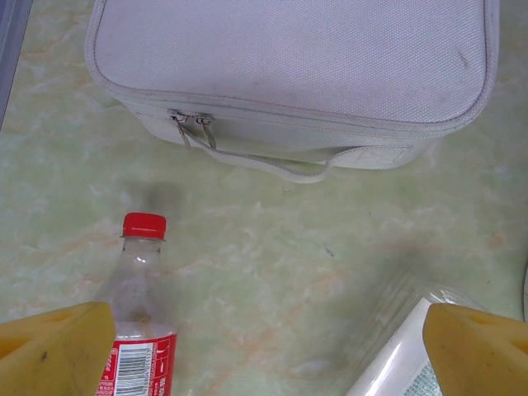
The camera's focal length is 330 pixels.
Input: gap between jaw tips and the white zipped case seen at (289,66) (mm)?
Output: about 148 millimeters
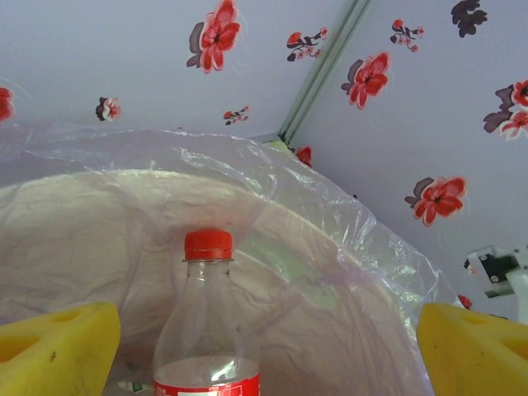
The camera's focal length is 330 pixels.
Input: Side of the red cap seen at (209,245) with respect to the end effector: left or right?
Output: left
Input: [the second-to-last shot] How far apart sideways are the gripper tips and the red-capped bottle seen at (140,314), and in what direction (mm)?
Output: 102 millimeters to the left
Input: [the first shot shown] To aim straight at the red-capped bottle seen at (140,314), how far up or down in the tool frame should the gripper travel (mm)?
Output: 135 millimeters down
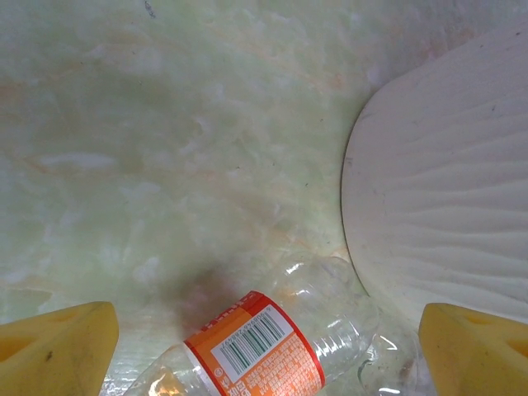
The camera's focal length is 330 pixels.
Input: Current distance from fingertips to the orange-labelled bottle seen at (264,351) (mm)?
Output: about 52 millimeters
